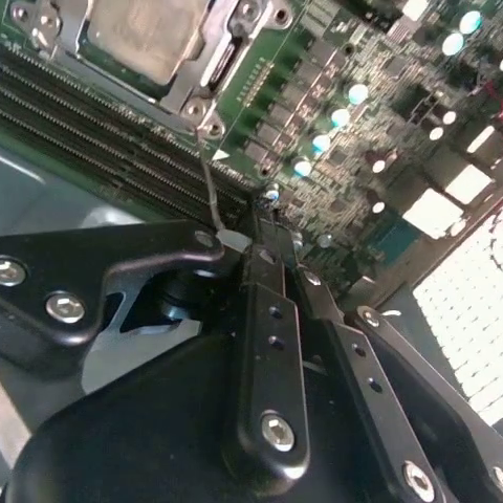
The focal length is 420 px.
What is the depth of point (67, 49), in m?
0.175
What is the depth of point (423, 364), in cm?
10.4
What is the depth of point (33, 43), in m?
0.176
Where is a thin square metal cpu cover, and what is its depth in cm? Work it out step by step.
Position in the image: (151, 36)
Opposite edges: (91, 42), (197, 42)
Apparent size = 197 − 91 = 106 px
Real size ≈ 4.4 cm
Depth = focal length × real size / apparent size = 420 × 4.4 / 106 = 17.4 cm
